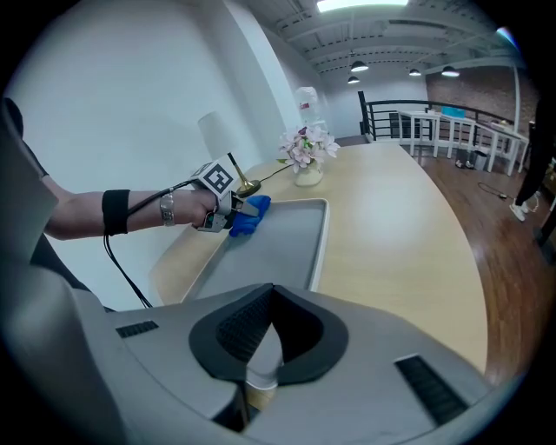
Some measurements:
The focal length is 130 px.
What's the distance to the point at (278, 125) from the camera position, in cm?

99.8 cm.

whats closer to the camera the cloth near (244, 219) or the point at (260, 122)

The cloth near (244, 219).

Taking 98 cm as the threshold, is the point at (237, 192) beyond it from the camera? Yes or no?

No.

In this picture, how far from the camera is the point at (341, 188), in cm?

38.3 cm.

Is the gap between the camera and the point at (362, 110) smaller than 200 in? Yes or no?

Yes.

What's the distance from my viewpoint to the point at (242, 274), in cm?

27.3 cm.

